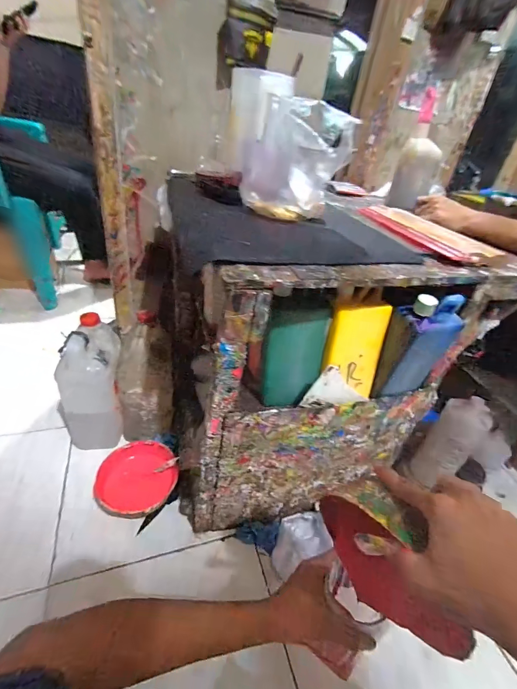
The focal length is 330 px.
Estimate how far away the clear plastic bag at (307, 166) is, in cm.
56.3
